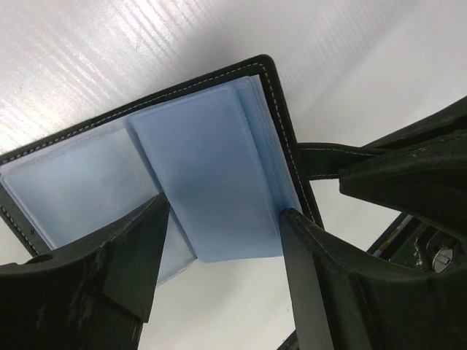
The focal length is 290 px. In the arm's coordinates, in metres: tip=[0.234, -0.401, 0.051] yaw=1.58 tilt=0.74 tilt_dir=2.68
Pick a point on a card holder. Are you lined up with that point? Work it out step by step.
Card holder: pixel (209, 141)
Where the gripper would land, going straight down: (223, 214)
Offset right in the image ~ -0.009 m
Offset up in the image ~ 0.038 m
Image right, in the arm's axes = (cos(yaw), sin(yaw)) = (cos(1.58), sin(1.58)) = (-0.009, 1.000)
Image up, in the arm's axes = (-sin(yaw), cos(yaw)) = (-1.000, -0.009)
Move = offset right * image right + offset up * image up = -0.009 * (-0.009, 1.000) + 0.038 * (-1.000, -0.009) = (-0.038, -0.009) m
New position = tip + move = (0.234, -0.401) + (-0.038, -0.009) = (0.196, -0.410) m
Distance to move = sqrt((-0.038)**2 + (-0.009)**2) = 0.039 m
Lined up (within 0.02 m)? 0.039 >= 0.02, so no
